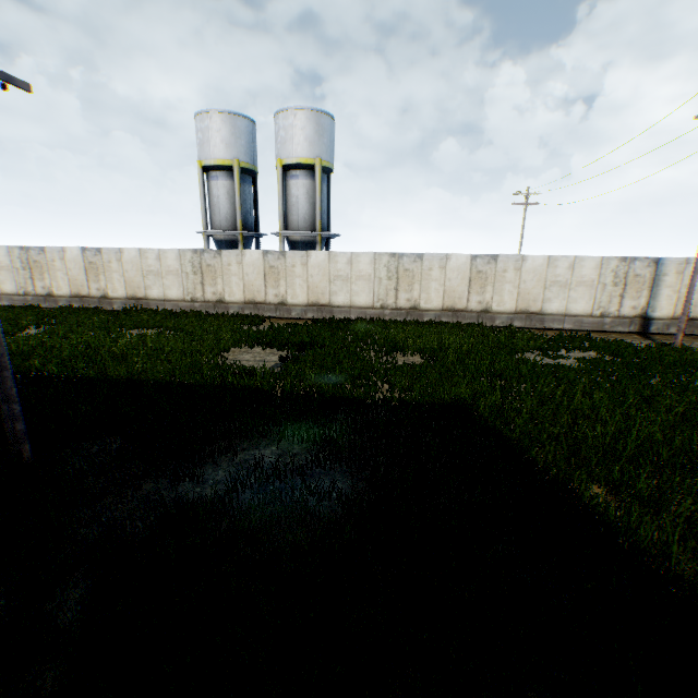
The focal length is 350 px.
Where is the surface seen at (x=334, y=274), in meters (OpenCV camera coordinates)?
(-0.79, -4.03, 18.84)

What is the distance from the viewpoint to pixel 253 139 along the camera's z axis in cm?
2477

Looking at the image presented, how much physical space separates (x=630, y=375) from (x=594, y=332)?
29.1 feet

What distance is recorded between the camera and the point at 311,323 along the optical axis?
1786cm

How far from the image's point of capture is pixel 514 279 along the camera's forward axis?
58.1 ft

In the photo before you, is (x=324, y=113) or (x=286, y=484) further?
(x=324, y=113)

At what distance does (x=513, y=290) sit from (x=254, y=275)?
13784 mm

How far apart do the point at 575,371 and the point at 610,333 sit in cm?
959

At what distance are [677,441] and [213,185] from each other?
27.4 m

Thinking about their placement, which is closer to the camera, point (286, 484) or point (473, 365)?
point (286, 484)

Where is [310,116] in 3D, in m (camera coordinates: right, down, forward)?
(-2.48, -14.93, 22.38)

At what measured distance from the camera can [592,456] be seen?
607 centimetres

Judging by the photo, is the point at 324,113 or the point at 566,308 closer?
the point at 566,308

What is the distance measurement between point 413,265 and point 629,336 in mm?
11171

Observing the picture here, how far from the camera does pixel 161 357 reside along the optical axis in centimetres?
1110

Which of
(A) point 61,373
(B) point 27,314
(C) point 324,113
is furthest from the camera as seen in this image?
(C) point 324,113

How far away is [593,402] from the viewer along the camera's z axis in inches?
320

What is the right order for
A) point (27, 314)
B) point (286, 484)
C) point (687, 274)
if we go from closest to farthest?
1. point (286, 484)
2. point (687, 274)
3. point (27, 314)

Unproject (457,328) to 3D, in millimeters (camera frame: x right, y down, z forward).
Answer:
(5276, -981, 16969)

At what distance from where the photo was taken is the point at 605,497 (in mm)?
5160

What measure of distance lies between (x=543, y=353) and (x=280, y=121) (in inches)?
842

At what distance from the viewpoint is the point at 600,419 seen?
292 inches

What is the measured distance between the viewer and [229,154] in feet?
77.6
